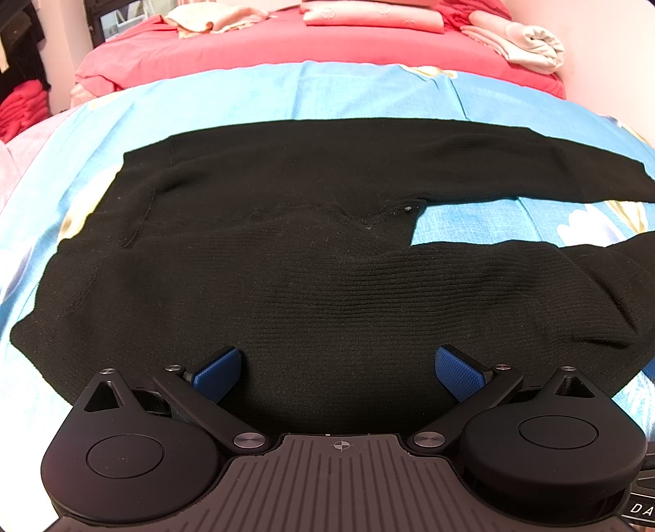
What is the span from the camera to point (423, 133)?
0.281 meters

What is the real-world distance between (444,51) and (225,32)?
0.711 m

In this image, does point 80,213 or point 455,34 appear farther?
point 455,34

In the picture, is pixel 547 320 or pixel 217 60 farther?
pixel 217 60

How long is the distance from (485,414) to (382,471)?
0.031 meters

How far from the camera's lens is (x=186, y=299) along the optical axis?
168 mm

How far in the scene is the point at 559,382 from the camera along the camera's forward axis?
0.078 m

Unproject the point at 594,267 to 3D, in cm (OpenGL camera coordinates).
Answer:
(19.7, 0.8, -17.4)

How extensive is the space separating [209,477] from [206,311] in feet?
0.423

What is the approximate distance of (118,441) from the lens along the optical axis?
0.049 m

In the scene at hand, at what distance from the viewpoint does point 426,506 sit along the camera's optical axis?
42 mm

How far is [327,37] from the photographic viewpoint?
674 millimetres

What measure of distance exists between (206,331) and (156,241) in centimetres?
9.3

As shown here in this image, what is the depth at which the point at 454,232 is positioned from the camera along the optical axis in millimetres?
210

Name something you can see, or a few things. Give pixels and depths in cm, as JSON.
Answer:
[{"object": "blue floral sheet", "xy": [287, 94], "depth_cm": 34.3}]

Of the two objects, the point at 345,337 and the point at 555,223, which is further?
the point at 555,223

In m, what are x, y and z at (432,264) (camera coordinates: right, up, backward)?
(0.049, 0.007, -0.155)

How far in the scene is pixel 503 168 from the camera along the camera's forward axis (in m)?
0.253
